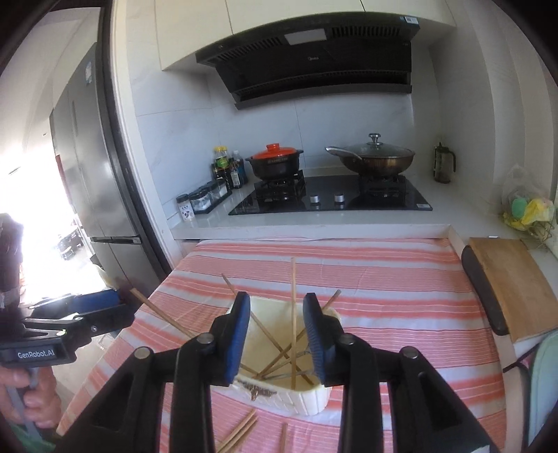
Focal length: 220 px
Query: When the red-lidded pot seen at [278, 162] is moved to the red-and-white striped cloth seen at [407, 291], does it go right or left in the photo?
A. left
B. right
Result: B
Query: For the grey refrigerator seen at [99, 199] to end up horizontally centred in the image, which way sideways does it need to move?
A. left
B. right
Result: B
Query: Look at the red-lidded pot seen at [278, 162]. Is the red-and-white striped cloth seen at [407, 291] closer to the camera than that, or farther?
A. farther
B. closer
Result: B
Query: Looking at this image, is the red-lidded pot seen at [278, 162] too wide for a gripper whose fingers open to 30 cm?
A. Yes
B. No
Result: B
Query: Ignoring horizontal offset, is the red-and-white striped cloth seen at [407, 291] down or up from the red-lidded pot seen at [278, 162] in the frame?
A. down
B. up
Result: A
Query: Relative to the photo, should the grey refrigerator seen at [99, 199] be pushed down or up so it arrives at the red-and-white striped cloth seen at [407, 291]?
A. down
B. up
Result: A
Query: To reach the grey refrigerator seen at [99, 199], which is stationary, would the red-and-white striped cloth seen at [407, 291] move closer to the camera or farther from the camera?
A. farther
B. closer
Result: A
